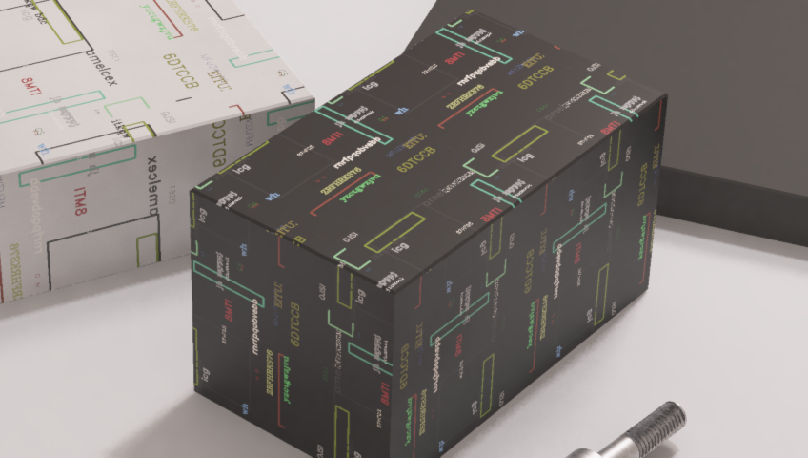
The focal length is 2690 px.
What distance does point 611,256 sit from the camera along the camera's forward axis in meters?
0.89

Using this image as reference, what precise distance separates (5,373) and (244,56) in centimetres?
14.4

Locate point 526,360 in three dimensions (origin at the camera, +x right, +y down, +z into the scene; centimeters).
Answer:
(4.0, 4.2, 87.0)

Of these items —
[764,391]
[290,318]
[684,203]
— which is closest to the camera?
[290,318]

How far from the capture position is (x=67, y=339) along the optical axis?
893mm

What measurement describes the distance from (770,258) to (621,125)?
0.358 feet

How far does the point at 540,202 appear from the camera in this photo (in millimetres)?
835

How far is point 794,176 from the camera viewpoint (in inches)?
37.17

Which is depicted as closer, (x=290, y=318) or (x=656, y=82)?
(x=290, y=318)

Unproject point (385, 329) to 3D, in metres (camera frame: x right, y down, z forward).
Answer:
(-0.005, 0.030, 0.795)

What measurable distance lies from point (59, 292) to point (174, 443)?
8.9cm

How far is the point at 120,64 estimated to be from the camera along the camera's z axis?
0.93 metres

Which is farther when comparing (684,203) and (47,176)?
(684,203)

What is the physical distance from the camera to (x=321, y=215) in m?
0.81

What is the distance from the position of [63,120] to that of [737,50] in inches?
10.44

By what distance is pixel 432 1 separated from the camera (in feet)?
3.53

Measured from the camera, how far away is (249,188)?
32.50 inches

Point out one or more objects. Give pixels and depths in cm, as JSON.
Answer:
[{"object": "box", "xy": [424, 243], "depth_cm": 80.5}]
